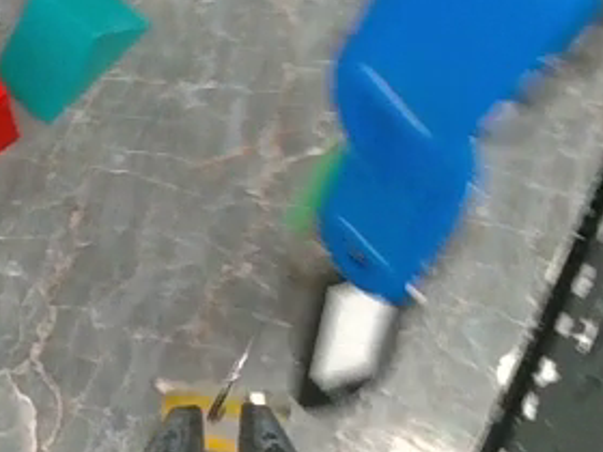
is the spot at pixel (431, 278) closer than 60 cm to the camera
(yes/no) Yes.
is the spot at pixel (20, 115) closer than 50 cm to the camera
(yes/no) Yes.
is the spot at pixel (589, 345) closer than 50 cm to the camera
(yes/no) Yes.
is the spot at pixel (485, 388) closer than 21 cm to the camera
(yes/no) No.
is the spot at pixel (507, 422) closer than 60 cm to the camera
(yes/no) Yes.
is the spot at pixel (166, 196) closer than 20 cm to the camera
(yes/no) No.
